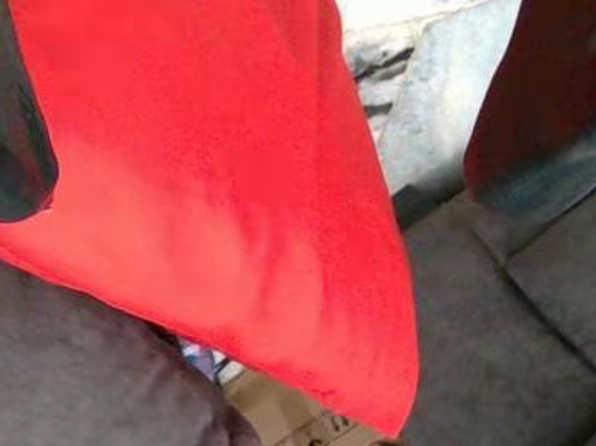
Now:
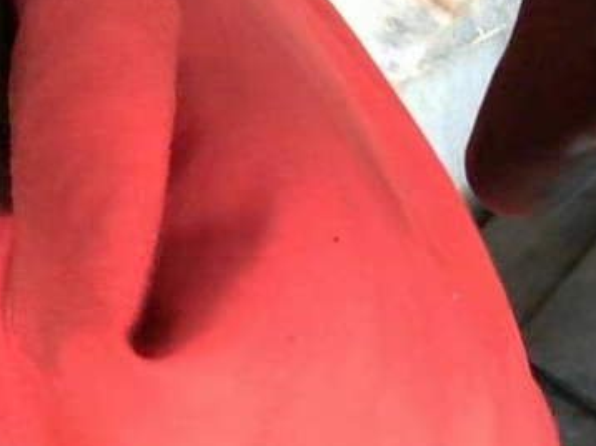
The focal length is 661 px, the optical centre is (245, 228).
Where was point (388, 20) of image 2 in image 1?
out of view
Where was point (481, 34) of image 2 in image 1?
out of view
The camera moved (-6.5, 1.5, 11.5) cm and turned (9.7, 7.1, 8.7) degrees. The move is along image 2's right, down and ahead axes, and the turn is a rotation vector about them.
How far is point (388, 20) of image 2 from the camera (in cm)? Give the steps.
In image 1: out of view, so can't triangulate
Depth ≈ 71.3 cm
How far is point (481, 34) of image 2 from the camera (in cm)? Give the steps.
In image 1: out of view, so can't triangulate
Depth ≈ 78.9 cm
